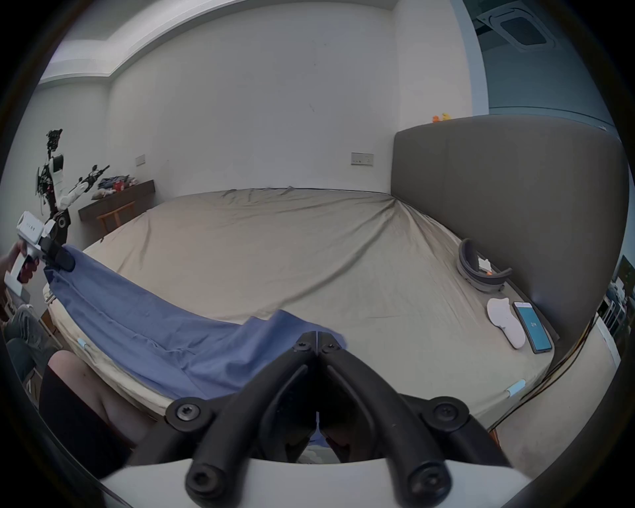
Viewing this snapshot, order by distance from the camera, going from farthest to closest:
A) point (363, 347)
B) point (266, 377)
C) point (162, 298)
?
point (162, 298)
point (363, 347)
point (266, 377)

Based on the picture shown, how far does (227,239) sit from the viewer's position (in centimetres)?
59.5

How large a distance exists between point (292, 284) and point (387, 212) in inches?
26.55

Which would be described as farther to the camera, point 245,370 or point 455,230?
point 455,230

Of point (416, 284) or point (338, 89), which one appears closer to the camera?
point (416, 284)

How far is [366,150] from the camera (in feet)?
4.178

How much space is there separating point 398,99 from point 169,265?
5.666 ft

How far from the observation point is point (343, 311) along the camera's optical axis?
1.076 ft

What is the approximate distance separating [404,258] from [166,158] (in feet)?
6.695

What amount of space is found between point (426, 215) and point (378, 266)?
24.60 inches

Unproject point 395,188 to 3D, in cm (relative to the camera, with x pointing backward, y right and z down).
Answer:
(-127.9, 58.1, -49.2)

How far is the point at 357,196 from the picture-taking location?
116.7 cm

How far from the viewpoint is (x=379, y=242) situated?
580mm

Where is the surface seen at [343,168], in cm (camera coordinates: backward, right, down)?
(-134.9, 20.3, -66.6)

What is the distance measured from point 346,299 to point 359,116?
4.564 feet

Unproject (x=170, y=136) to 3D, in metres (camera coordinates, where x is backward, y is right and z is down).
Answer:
(-1.141, -1.353, -1.082)

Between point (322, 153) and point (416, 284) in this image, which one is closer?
point (416, 284)

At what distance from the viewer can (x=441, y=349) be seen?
0.240 m

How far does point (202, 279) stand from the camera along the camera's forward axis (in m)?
0.396

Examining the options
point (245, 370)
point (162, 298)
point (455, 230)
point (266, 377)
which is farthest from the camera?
point (455, 230)

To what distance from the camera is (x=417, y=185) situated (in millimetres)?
929

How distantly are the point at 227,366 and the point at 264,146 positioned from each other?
4.865ft

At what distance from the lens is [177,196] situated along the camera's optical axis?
1.434 meters
